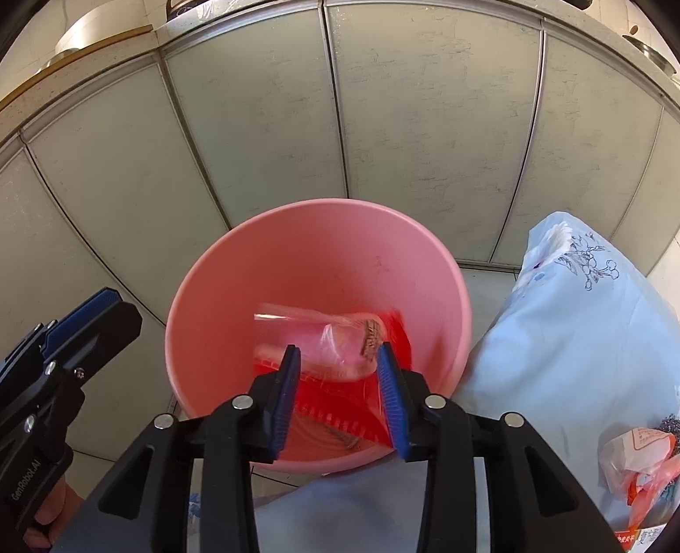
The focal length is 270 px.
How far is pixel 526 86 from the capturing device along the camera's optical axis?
315 mm

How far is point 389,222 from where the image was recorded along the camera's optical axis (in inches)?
9.10

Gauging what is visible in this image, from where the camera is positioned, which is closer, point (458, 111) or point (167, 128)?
point (458, 111)

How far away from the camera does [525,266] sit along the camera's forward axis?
237 mm

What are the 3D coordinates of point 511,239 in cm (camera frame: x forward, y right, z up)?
(60.9, 45.5, 10.0)

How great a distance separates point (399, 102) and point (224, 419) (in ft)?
1.75

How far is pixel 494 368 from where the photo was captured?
137 mm

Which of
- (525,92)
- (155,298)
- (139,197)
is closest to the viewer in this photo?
(525,92)

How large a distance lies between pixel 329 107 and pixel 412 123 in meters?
0.16

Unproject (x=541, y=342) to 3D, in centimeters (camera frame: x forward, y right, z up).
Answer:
(14.1, 13.6, -4.4)

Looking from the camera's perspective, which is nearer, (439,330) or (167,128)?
(439,330)

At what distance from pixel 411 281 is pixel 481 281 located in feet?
1.88

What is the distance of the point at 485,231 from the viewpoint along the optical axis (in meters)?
0.61

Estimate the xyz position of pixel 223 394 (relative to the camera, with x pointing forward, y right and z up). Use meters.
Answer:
(0.187, -0.093, -0.094)

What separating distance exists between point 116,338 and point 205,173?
26.50 inches

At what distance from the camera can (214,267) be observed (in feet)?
0.74

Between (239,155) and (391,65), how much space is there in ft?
1.31

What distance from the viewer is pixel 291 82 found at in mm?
418

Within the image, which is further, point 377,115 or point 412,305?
point 377,115

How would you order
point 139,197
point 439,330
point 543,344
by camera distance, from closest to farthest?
point 543,344 < point 439,330 < point 139,197

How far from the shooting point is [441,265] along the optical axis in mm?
190

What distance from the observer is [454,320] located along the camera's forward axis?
16.5 centimetres

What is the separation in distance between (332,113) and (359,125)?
0.194 ft
